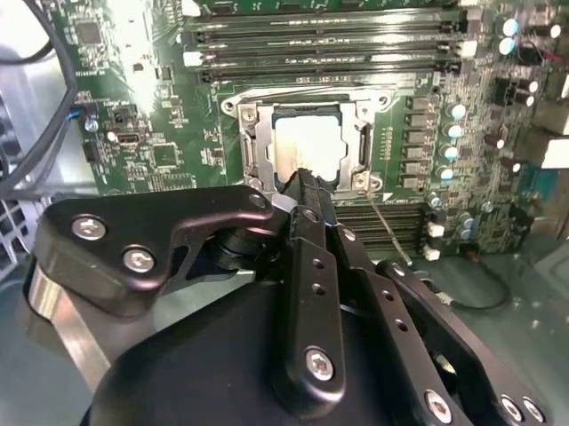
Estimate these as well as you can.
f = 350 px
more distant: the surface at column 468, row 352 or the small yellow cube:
Not in the image.
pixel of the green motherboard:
column 159, row 150
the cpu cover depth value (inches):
8.8
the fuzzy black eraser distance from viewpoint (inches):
No fuzzy black eraser visible.
